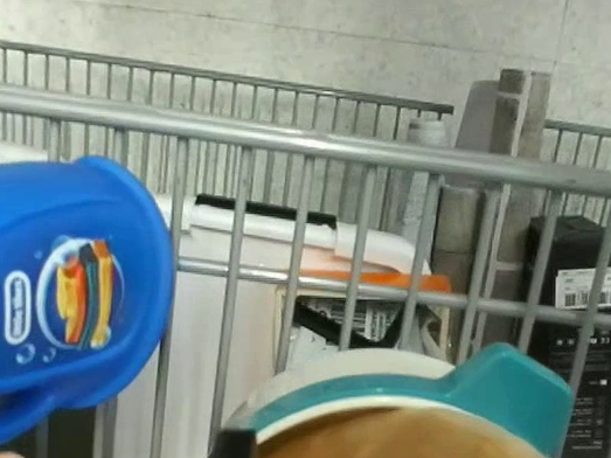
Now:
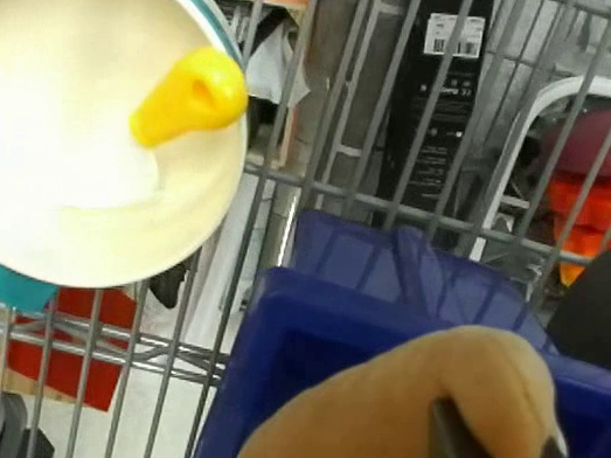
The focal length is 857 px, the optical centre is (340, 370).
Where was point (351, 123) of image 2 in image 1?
hidden
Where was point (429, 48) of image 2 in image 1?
[561, 302]
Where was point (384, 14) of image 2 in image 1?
[502, 272]
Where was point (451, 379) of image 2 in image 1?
moved
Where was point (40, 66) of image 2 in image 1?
out of view
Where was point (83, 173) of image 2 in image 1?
out of view
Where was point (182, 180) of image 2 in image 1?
out of view
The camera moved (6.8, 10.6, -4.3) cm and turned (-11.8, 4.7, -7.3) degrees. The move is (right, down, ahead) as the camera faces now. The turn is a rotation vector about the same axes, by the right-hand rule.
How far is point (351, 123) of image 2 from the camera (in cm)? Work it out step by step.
Match in image 1: hidden, so can't triangulate
Estimated depth ≈ 90.6 cm
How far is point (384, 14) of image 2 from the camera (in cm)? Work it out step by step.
Match in image 1: (502, 272)
Lens distortion: small
Without the rotation = (502, 272) rotated by (11.8, -4.7, 7.3) degrees = (458, 107)
Disparity in y = 107 − 14 = 93 px
Pixels from centre = 107 − 370 = -263 px
Depth = (focal length × move down − pixels from centre × move ahead) / disparity = (857 × 10.6 − (-263) × (-4.3)) / 93 = (9084.2 − 1130.9) / 93 = 7953.3 / 93 = 85.5 cm
